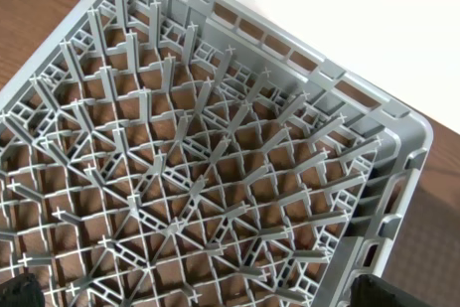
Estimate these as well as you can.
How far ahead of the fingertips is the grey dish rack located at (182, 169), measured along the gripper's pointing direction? 32.7cm
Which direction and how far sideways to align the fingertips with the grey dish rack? Left 1.6cm
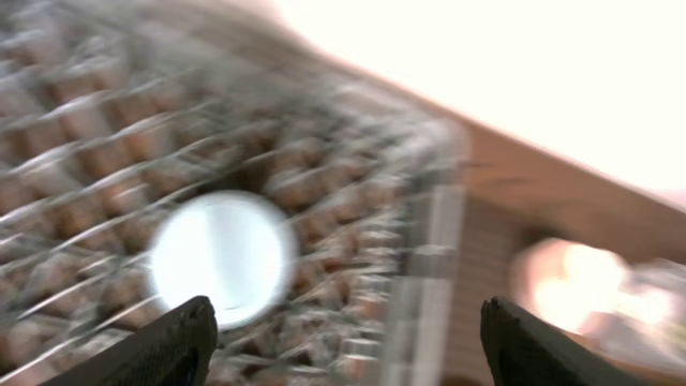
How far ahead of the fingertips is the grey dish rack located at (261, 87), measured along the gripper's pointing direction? 31.1cm
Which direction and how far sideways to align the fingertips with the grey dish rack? Left 9.0cm
